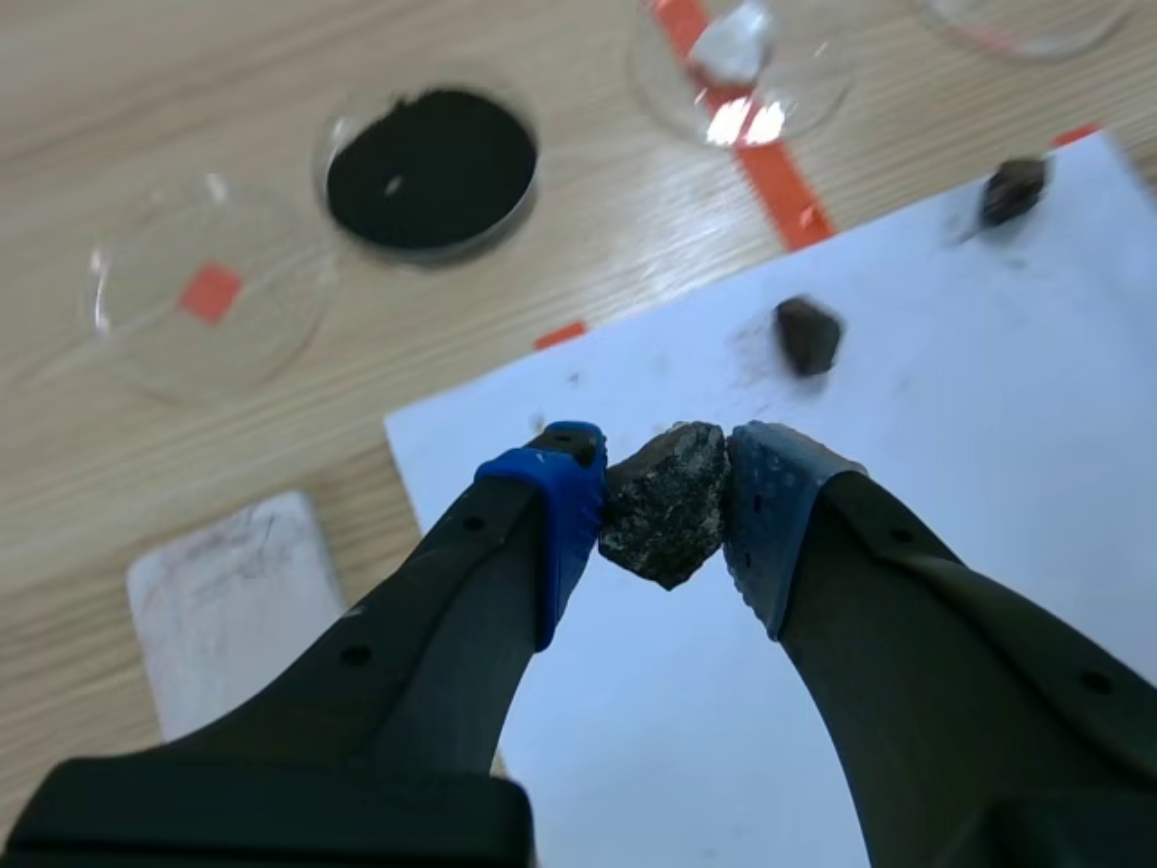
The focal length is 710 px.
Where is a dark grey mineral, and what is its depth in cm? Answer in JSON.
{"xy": [664, 492], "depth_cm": 12.5}
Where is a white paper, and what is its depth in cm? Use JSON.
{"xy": [989, 389], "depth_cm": 24.6}
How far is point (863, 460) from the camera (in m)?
0.240
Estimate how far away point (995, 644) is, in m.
0.072
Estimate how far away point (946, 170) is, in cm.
27.0
